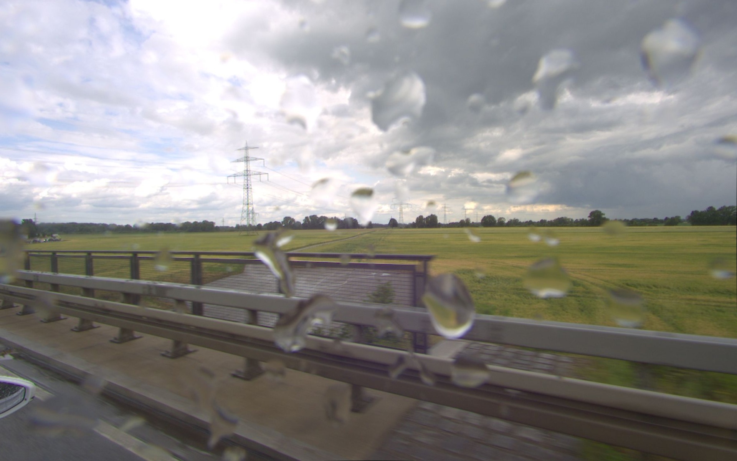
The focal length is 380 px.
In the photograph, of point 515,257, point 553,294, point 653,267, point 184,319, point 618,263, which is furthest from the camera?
point 515,257

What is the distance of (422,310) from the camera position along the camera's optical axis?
23134mm

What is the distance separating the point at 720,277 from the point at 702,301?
561 inches

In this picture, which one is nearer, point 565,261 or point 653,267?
point 653,267

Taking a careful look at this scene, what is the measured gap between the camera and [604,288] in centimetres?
3017

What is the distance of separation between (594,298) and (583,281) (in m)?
9.59

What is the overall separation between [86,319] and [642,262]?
58.0 meters

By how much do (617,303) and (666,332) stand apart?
6.41 meters

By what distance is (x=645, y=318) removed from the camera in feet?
65.8

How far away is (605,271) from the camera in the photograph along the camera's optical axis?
41141 millimetres

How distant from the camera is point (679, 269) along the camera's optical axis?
135 feet

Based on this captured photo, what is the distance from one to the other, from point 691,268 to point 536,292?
26391 millimetres

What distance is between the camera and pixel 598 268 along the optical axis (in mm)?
43716

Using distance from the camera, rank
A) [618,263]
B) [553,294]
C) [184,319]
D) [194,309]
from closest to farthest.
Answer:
1. [194,309]
2. [184,319]
3. [553,294]
4. [618,263]

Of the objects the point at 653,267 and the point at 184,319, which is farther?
the point at 653,267

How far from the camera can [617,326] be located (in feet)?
61.7

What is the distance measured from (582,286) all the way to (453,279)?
35.6 ft

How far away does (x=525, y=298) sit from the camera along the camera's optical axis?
27548 millimetres

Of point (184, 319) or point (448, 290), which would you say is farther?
point (448, 290)

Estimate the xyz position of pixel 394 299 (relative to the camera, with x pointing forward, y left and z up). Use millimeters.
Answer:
(7807, -528, -1221)

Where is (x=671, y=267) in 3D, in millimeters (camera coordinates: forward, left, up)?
(42388, -34080, -3290)

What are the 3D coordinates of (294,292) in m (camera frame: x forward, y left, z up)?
(4.96, 0.98, -0.69)

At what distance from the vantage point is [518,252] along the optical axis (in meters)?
70.8
